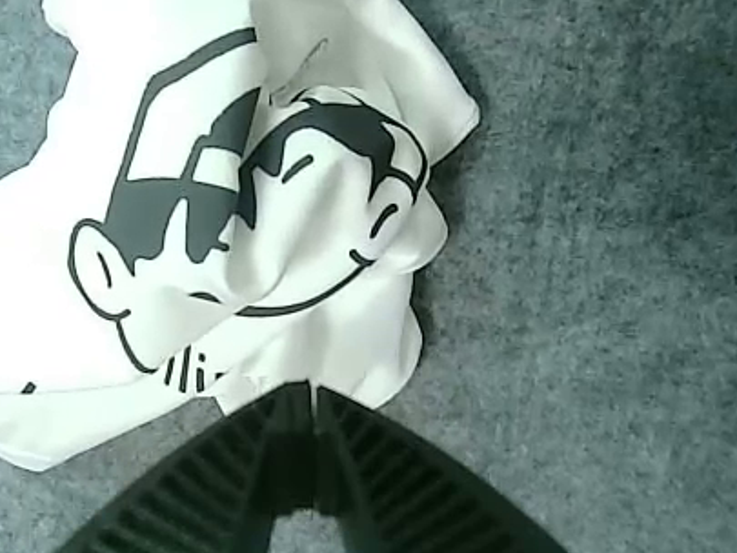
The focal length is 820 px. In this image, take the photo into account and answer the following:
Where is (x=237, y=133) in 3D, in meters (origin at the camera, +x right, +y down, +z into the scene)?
(-0.031, -0.033, 0.191)

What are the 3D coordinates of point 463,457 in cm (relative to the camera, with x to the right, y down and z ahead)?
(3.1, 6.0, 27.2)

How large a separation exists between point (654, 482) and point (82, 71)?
20.7 centimetres

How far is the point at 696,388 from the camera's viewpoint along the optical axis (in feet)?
0.838

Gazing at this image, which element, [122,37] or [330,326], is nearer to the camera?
[122,37]

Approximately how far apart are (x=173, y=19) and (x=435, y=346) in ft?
0.433

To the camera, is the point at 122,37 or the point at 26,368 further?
the point at 26,368

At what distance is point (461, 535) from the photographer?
94 mm

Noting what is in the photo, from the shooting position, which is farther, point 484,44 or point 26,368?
point 484,44

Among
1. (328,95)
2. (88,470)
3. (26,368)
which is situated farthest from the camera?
(88,470)

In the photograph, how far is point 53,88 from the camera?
290 mm

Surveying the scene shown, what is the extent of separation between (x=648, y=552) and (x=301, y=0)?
0.198 m

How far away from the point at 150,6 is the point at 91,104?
2.9 centimetres

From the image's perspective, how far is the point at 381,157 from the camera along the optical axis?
21.2cm

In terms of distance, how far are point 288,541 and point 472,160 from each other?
0.144m

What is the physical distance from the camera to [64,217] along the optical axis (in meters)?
0.214

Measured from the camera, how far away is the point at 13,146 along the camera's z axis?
0.968 feet

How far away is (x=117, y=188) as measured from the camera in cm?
20.1

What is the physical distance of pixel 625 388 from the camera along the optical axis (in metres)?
0.259

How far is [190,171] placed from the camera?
190 millimetres

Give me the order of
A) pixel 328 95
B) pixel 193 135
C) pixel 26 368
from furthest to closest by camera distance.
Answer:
pixel 26 368
pixel 328 95
pixel 193 135

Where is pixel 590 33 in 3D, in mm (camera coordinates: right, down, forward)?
(68, -75, 253)
